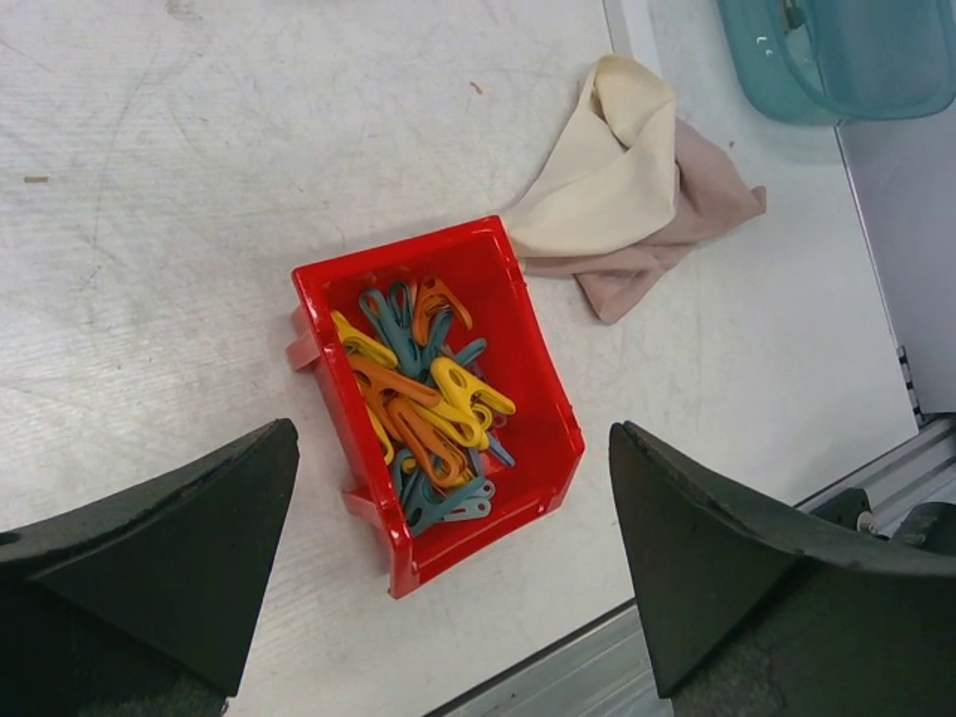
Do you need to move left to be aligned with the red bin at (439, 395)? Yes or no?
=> Yes
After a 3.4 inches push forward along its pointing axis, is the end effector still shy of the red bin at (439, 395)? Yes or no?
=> Yes
